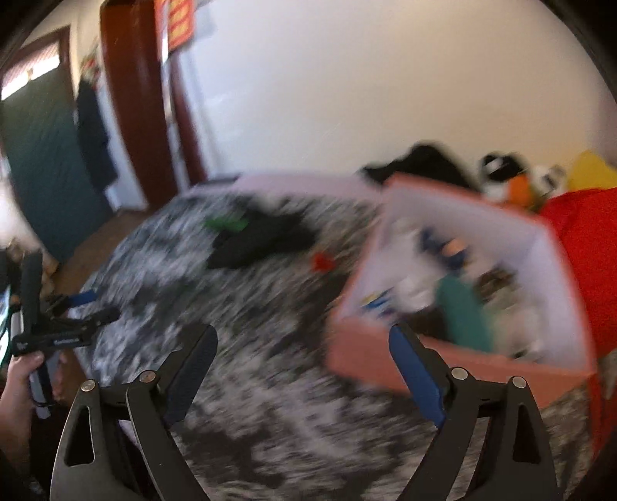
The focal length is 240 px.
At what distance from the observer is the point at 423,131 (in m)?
0.57

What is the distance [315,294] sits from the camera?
15.15 inches

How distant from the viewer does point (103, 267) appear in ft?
1.71

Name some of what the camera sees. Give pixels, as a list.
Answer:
- pink box [499,377]

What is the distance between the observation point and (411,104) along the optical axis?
0.53 metres

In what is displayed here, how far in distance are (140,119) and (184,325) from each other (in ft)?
5.66

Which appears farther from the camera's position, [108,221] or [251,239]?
[108,221]

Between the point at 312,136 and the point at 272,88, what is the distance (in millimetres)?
240

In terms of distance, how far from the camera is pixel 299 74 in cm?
60.6

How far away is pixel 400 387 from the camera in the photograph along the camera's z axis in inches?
9.63

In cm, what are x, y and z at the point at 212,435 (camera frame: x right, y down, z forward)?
(-11.7, 22.4, 22.8)

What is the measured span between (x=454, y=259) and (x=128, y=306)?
65.3 cm

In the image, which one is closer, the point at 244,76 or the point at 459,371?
the point at 459,371

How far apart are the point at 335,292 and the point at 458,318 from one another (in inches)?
7.88

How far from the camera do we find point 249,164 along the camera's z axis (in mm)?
948

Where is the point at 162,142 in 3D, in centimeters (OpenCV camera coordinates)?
(-107.3, -90.6, 139.7)

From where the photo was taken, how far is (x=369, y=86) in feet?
1.81

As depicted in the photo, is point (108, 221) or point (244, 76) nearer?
point (244, 76)
